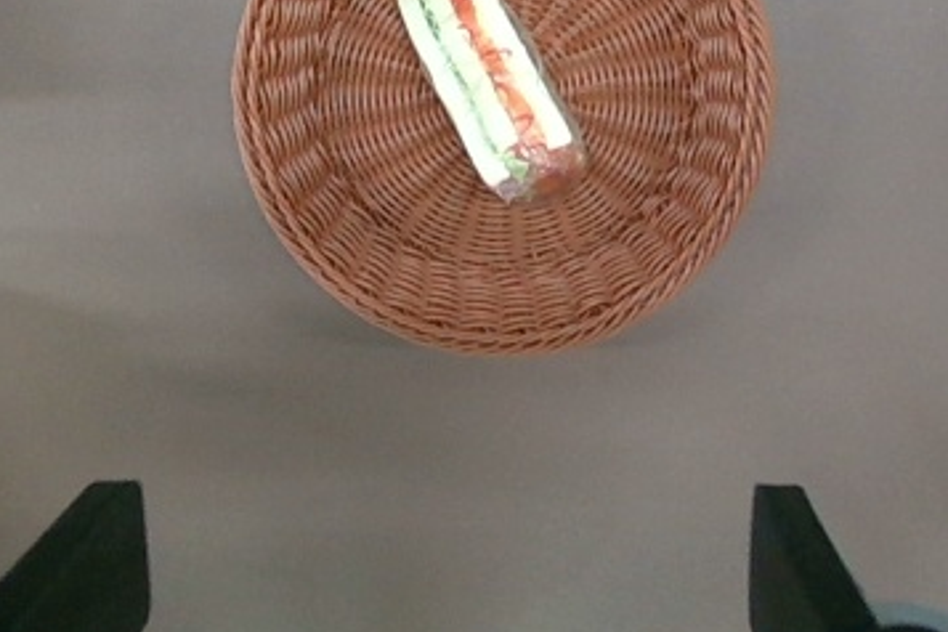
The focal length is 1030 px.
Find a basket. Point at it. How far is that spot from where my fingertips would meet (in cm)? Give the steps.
Where the fingertips would meet: at (456, 500), depth ≈ 16.3 cm
Basket: at (314, 211), depth ≈ 58.6 cm
Ahead = object depth − fingertip depth = 58.6 − 16.3 = 42.3 cm
Right of the fingertips ≈ -11.2 cm
Down from the fingertips ≈ -2.9 cm
Total distance = √(ahead² + right² + down²) = √(42.3² + (-11.2)² + (-2.9)²) = 43.9 cm
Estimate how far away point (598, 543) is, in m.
0.672
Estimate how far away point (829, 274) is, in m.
0.642
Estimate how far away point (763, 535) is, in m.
0.136
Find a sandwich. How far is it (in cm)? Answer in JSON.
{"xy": [487, 75], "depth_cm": 51.1}
